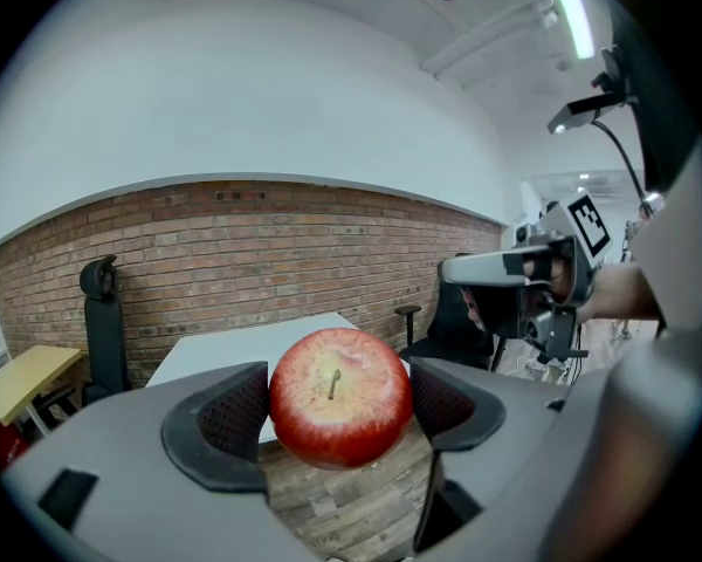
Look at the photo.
### Of the two, the apple near [341, 397] and point [245, 264], which is closest to the camera?
apple near [341, 397]

### What's the range from the camera to point [339, 197] in millimetres? Just the number.
895

### Which object, point [367, 417] or point [287, 303], has more distance to the camera?
point [287, 303]

### How much is the distance from the apple near [341, 397] to point [245, 264] in millimetres? Just the number.
803

### Can you measure point [351, 177] to point [339, 197] in millimetres? Just the number.
147

### Where along the depth axis is point [351, 177], counting from the camera in millimetres? Just the number.
769

